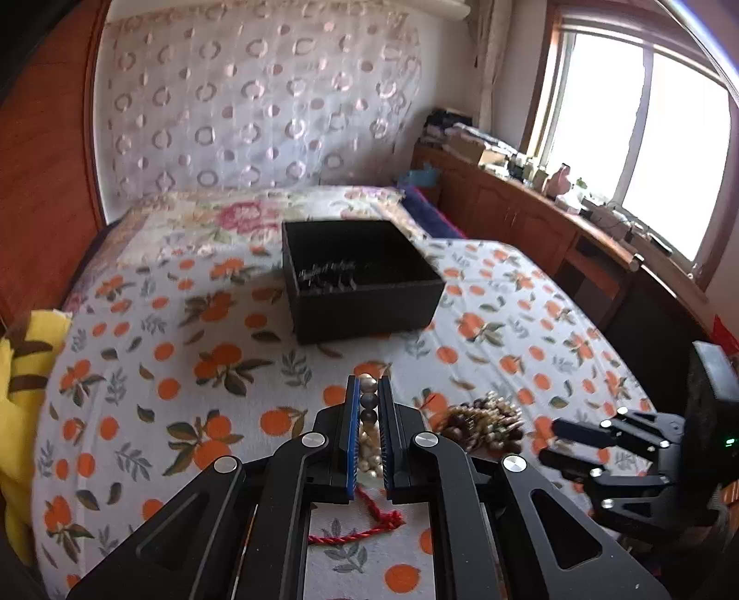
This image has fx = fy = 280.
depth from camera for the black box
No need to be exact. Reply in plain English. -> In camera coordinates, the black box has a depth of 30 cm.
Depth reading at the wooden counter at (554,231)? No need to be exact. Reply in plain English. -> Looking through the camera, the wooden counter at (554,231) is about 114 cm away.
